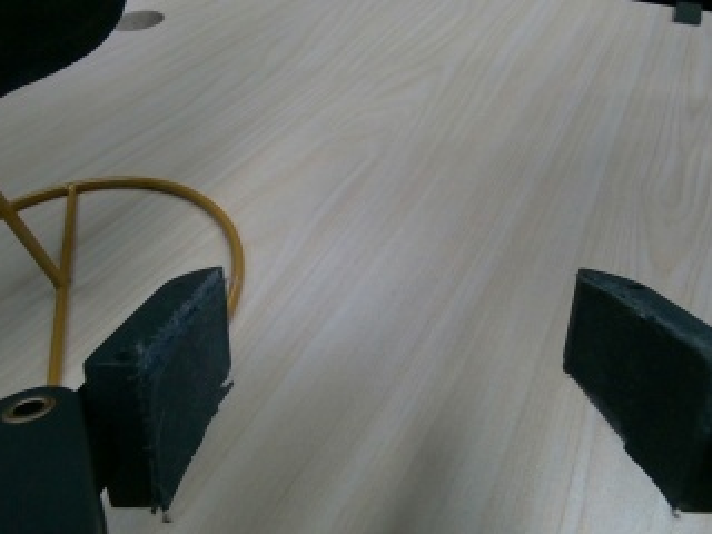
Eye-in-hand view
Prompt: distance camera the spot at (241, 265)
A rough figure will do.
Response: 0.23 m

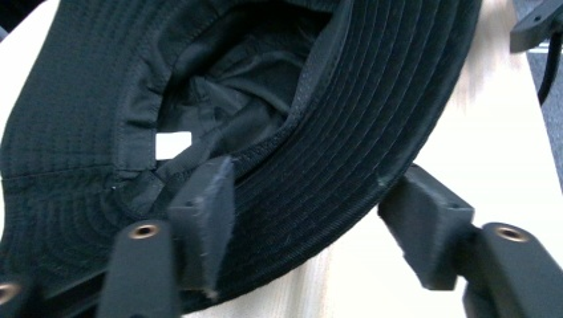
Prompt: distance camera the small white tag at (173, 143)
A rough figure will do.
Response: 0.24 m

